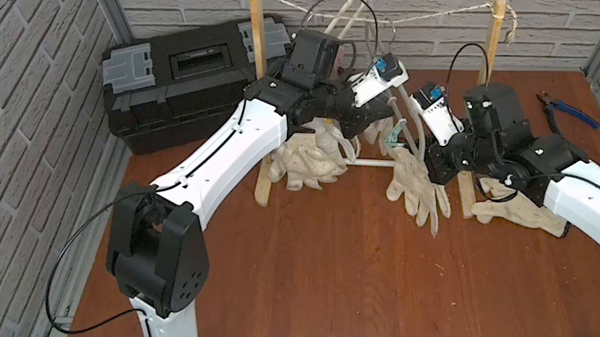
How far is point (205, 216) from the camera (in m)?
0.502
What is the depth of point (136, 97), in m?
0.935
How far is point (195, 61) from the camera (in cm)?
100.6
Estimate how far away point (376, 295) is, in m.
0.869
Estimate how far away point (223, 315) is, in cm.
84.3
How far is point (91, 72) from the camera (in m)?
1.037
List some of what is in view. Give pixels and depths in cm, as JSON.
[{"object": "blue handled pliers", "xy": [550, 105], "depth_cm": 114.0}, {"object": "black plastic toolbox", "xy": [172, 94], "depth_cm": 95.0}]
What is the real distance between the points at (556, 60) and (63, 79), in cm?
116.3
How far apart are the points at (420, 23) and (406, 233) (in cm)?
51.8
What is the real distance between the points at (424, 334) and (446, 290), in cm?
9.0
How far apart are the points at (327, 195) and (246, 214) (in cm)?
16.9
